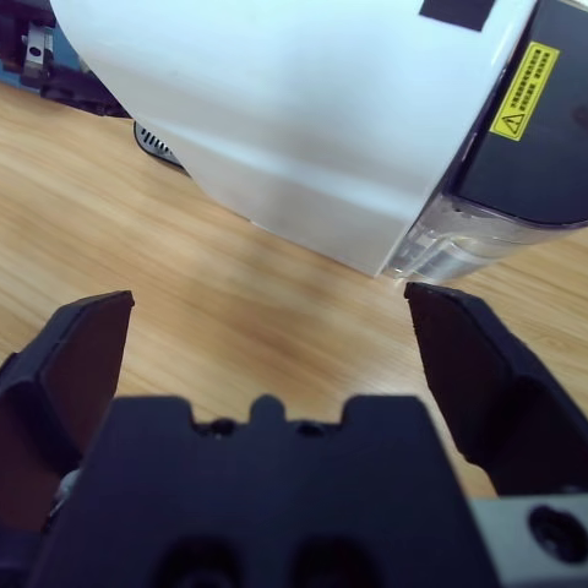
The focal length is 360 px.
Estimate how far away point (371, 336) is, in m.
0.314
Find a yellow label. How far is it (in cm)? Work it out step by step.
Position in the image: (540, 58)
Edge pixels: (511, 84), (539, 97)
Apparent size = √((539 − 511)² + (97 − 84)²) = 31 px
Physical size ≈ 1.3 cm
Depth = focal length × physical size / apparent size = 360 × 1.3 / 31 = 15.1 cm
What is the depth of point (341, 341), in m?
0.318
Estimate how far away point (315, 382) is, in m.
0.317
